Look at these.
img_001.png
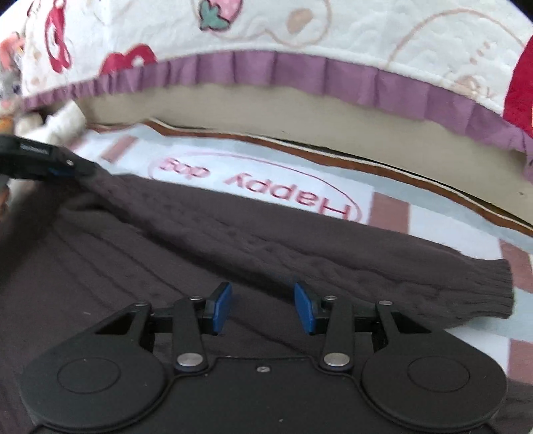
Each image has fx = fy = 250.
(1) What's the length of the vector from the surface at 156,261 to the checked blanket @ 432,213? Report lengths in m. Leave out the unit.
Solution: 0.279
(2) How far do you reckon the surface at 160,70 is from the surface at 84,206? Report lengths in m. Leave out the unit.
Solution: 0.233
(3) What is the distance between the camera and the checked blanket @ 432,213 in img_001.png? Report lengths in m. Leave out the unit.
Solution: 0.219
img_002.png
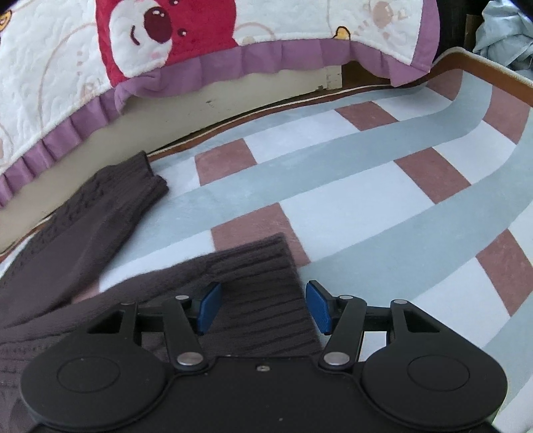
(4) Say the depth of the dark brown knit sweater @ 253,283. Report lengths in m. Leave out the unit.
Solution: 0.171
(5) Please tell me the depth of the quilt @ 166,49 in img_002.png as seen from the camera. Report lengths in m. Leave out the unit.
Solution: 0.214
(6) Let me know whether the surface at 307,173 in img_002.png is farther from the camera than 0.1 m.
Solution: yes
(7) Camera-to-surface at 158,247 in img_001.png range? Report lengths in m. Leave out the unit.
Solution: 0.174
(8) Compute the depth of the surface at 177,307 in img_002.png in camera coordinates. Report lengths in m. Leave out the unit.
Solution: 0.083
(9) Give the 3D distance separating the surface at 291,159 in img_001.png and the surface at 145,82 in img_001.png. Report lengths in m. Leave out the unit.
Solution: 0.280
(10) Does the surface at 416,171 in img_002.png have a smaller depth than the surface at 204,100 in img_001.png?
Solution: yes
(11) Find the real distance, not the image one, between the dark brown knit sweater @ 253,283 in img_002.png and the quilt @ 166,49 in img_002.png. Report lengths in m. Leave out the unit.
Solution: 0.280
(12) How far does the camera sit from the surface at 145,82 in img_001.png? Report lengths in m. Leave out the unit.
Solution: 0.313
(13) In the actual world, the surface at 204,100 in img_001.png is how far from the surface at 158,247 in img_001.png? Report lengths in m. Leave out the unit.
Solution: 0.246
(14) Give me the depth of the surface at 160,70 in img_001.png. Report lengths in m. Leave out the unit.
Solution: 0.290
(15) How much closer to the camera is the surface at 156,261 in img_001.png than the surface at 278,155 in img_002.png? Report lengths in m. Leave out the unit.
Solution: 0.106
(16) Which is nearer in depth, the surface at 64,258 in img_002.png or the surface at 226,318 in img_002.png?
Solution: surface at 226,318 in img_002.png
